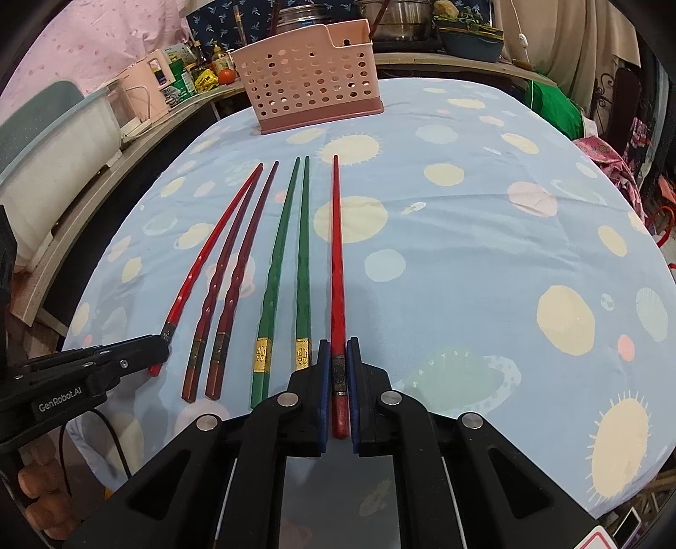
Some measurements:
Estimate depth: the point at (x=316, y=255).

6.7 in.

I'd like to know the distance between the point at (x=302, y=298) and the point at (x=370, y=174).

5.1 in.

Could you tell me how far apart the point at (x=501, y=151) and the point at (x=316, y=255) really are?

8.6 in.

depth of the point at (x=215, y=95)

20.8 in.

Is the point at (x=370, y=174) farther from the camera than the point at (x=302, y=298), or is it the other way around?

The point at (x=370, y=174).

Depth reading at the point at (x=372, y=119)?

11.3 in.

